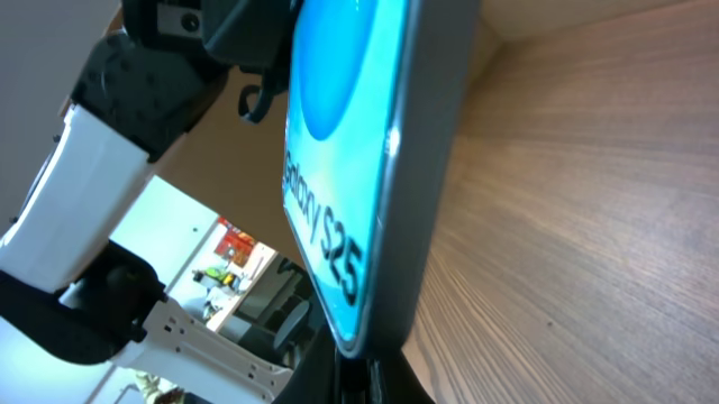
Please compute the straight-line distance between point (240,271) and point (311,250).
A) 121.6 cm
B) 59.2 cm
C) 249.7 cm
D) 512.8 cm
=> C) 249.7 cm
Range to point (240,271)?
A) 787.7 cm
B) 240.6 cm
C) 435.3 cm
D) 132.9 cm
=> B) 240.6 cm
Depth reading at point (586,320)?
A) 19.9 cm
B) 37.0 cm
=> B) 37.0 cm
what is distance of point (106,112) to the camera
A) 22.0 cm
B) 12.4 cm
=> A) 22.0 cm
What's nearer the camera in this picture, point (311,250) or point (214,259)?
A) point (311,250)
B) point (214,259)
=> A) point (311,250)
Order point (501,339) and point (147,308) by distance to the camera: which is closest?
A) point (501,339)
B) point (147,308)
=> B) point (147,308)
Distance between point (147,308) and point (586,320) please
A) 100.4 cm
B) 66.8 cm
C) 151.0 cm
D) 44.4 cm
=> D) 44.4 cm
